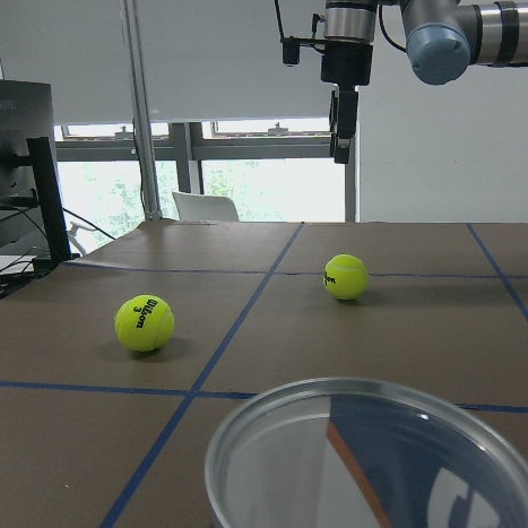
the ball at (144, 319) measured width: 2.7 inches
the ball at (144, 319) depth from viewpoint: 24.4 inches
